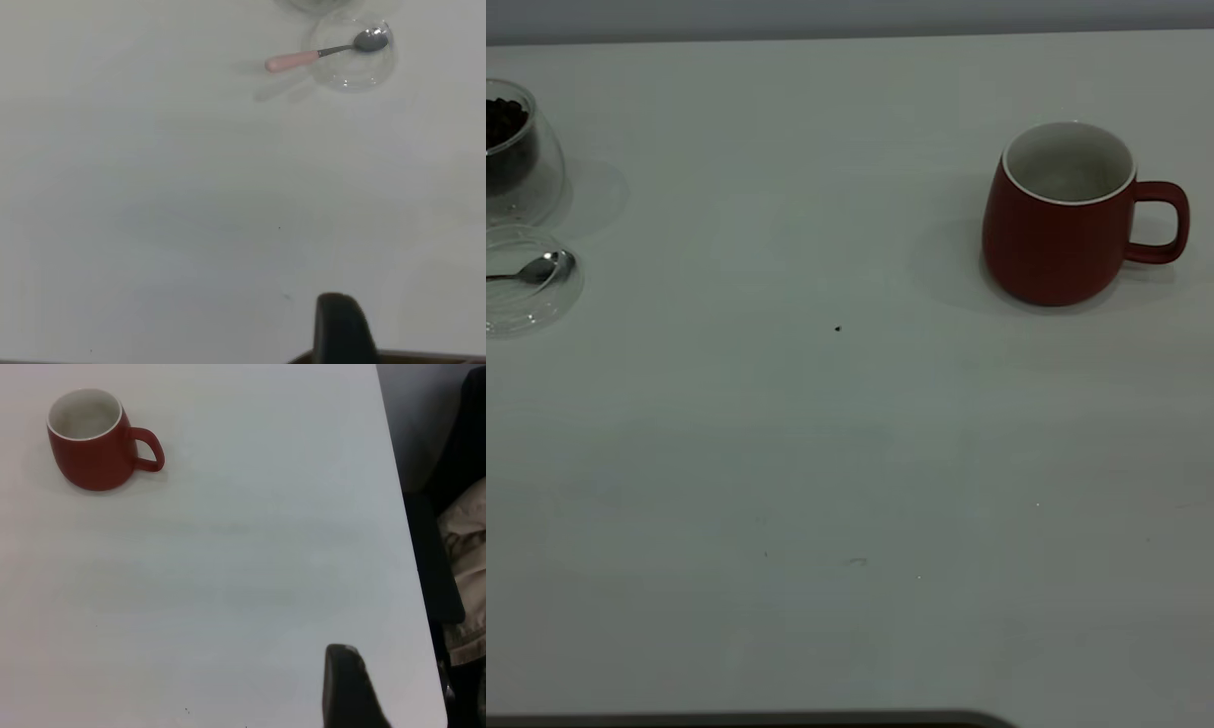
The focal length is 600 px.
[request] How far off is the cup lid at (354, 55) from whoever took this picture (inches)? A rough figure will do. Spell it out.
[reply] twenty-two inches
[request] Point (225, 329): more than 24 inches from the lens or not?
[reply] no
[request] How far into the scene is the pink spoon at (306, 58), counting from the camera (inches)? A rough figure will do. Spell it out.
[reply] twenty-two inches
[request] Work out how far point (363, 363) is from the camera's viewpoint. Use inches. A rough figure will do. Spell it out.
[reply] four inches
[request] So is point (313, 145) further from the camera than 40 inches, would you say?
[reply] no
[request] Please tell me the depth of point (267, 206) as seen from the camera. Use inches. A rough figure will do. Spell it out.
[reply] twenty inches
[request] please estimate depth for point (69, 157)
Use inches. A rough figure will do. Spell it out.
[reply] twenty inches
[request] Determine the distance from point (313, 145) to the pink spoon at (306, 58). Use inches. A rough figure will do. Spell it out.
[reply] three inches
